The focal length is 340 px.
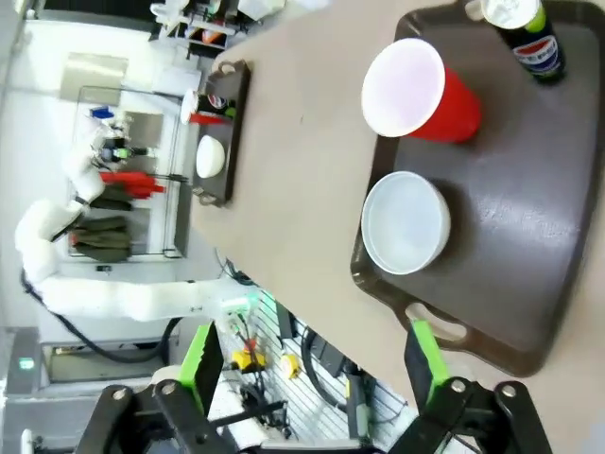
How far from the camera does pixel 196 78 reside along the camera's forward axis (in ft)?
12.651

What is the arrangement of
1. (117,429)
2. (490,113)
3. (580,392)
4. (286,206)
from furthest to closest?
(286,206) → (490,113) → (580,392) → (117,429)

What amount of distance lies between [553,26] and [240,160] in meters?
0.731

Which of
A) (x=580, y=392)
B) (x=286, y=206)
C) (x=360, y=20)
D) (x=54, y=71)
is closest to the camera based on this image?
(x=580, y=392)

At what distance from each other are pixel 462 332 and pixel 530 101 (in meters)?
0.264

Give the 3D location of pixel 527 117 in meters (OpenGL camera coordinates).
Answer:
(0.232, 0.120, -0.286)

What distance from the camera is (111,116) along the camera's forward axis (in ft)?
11.691

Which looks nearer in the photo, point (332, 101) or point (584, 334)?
point (584, 334)

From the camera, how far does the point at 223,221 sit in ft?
3.028

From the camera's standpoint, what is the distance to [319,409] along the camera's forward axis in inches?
31.65

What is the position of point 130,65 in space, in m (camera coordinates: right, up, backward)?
(-2.119, 2.071, -3.491)

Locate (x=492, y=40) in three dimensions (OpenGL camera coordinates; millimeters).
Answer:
(217, 222, -306)

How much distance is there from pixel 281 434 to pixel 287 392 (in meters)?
0.140

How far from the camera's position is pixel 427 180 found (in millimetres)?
396

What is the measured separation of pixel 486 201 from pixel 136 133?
14.152 ft

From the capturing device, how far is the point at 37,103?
3012 millimetres

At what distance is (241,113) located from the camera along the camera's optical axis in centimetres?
82.2

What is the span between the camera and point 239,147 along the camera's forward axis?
843 millimetres

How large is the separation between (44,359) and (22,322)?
0.626 metres

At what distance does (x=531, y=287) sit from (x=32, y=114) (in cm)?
467.7

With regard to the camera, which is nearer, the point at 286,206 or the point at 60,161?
the point at 286,206

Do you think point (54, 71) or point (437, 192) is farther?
point (54, 71)

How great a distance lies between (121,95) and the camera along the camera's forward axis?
354.4cm
